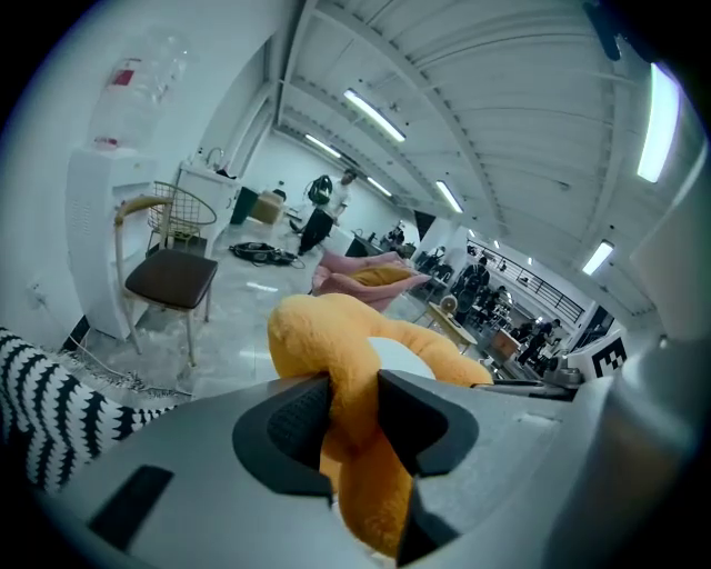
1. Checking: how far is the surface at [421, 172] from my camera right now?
approx. 3.82 metres
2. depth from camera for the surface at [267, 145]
approx. 3.95 metres
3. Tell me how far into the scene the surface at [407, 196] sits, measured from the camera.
approx. 5.59 metres
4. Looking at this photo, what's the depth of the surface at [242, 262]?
approx. 1.68 metres
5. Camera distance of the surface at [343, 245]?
approx. 3.89 metres
